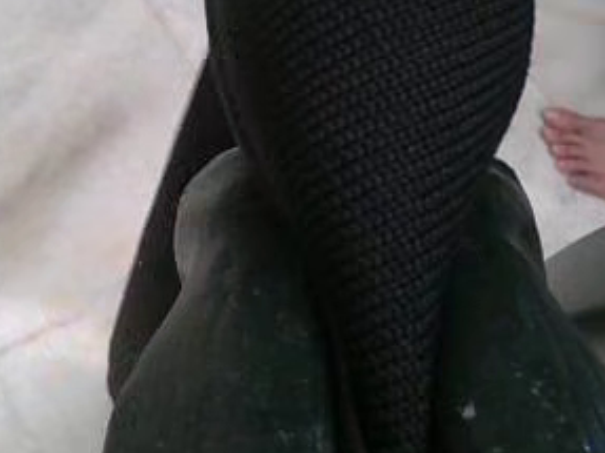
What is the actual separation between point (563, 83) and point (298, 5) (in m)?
0.930

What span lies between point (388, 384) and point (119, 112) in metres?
0.787

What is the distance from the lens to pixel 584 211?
0.877 meters

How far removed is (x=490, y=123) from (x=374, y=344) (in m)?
0.019

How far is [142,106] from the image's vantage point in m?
0.823

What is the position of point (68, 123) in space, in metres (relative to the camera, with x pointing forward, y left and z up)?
(0.798, 0.225, 0.099)

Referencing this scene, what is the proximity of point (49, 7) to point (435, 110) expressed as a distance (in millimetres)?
852

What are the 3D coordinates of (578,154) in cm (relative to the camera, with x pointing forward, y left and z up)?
(88.8, -28.9, 7.6)

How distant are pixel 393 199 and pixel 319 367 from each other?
1.3 centimetres

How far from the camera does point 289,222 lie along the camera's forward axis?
67 mm

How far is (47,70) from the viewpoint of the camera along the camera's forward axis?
814 mm

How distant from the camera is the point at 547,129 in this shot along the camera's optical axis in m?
0.902

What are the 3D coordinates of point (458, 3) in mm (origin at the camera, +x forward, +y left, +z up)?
(61, -11, 16)

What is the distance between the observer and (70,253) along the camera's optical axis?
0.749m

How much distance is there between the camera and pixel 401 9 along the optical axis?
0.060 metres

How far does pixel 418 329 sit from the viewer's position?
63mm

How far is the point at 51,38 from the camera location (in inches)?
32.61

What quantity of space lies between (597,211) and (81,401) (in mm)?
541
